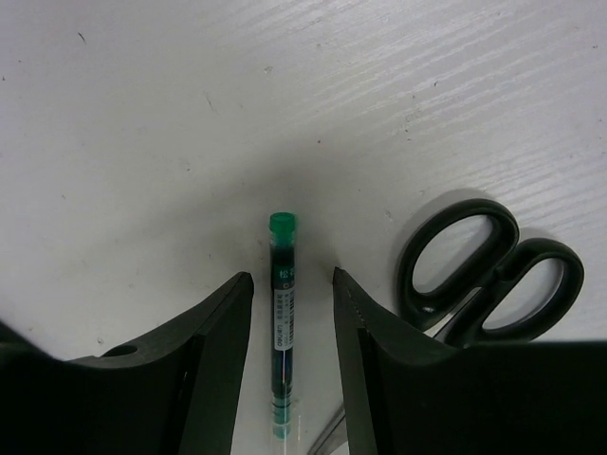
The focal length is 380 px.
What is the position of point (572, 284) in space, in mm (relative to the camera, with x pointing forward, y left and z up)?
(139, -100, -21)

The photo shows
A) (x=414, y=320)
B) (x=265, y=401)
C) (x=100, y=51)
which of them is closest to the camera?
(x=100, y=51)

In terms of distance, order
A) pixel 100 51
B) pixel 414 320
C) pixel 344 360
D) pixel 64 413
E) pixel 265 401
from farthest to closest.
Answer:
pixel 265 401 → pixel 414 320 → pixel 100 51 → pixel 344 360 → pixel 64 413

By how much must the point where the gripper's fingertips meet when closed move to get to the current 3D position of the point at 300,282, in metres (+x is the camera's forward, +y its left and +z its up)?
(0.006, -0.003, -0.002)

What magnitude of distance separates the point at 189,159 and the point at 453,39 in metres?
0.099

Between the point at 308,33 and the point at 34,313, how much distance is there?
17.2cm

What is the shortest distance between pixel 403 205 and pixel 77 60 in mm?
126

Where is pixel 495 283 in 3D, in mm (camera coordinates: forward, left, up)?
(138, -71, -20)

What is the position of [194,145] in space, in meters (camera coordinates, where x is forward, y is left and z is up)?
(0.137, 0.040, 0.031)

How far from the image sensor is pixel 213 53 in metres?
0.124

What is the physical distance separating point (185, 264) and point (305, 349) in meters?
0.065

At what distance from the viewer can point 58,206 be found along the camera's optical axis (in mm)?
151

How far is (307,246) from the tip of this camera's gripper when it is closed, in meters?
0.014

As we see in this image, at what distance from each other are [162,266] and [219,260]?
2.5 centimetres

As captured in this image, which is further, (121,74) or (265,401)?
(265,401)

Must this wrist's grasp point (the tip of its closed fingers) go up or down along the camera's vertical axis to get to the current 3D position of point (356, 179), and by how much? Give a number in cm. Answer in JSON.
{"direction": "up", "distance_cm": 3.8}

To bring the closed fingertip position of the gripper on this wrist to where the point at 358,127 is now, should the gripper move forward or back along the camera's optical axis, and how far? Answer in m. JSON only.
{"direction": "back", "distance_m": 0.019}

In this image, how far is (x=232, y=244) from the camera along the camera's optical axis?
0.496 feet

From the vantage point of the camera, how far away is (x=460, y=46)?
11.8 centimetres

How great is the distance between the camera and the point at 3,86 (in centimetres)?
13.4

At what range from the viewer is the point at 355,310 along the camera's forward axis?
3.90 inches

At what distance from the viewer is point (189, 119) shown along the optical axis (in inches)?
5.25

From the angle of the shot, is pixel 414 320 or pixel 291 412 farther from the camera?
pixel 291 412

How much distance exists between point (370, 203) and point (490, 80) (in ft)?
0.185

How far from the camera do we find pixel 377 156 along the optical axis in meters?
0.133

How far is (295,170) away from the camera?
0.137 m

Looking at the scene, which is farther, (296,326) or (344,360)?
(296,326)
